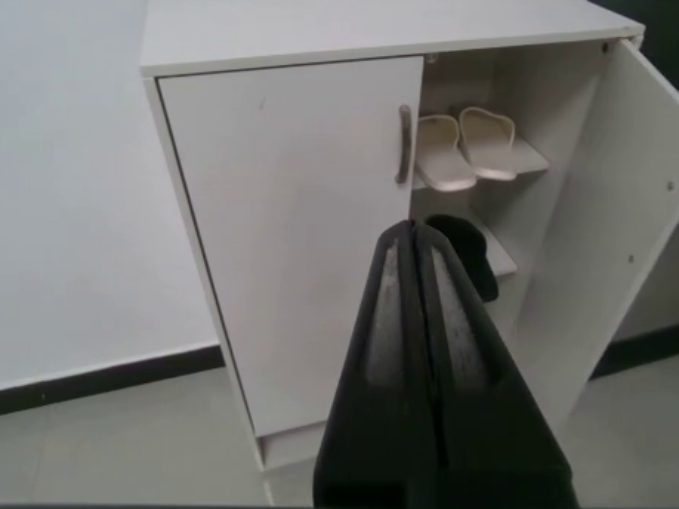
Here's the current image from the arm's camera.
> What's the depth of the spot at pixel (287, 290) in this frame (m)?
approx. 0.559 meters
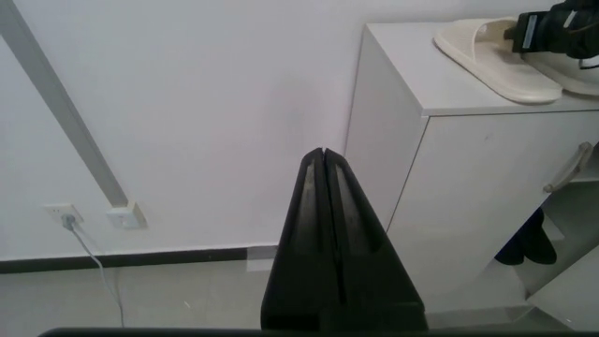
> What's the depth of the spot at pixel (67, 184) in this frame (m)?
approx. 0.690 meters
